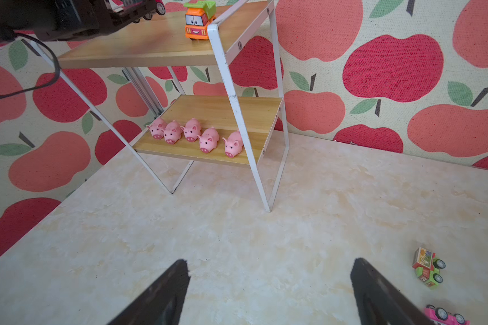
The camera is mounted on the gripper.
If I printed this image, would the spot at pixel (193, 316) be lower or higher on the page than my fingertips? The spot at pixel (193, 316) is lower in the image.
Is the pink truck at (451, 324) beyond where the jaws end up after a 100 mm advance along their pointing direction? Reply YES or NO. NO
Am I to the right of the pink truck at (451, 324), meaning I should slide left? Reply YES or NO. NO
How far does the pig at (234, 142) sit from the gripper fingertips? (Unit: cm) From the end effector fingertips to the pig at (234, 142) it is 26.0 cm.
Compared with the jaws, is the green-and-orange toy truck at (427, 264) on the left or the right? The green-and-orange toy truck at (427, 264) is positioned to the gripper's right.
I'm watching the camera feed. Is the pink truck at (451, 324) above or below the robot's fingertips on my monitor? In the frame, the pink truck at (451, 324) is below the robot's fingertips.
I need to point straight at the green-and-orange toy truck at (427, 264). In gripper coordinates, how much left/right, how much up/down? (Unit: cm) The in-plane displacement from the gripper axis to the green-and-orange toy truck at (427, 264) amounts to 26.9 cm right and 20.3 cm down.
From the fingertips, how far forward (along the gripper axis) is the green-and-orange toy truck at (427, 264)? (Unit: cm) Measured along the approach axis, the fingertips are short of the green-and-orange toy truck at (427, 264) by 14.6 cm.
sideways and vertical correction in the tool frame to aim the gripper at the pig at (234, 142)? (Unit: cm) To line the gripper up with the pig at (234, 142) in its own frame, it should move 5.9 cm left and 3.6 cm down.
